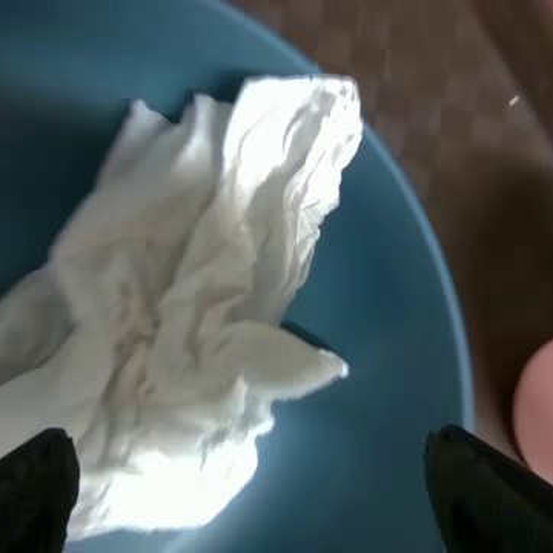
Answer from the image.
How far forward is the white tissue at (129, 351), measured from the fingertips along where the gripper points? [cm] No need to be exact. approx. 3 centimeters
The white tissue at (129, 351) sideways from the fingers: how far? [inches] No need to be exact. 1 inch left
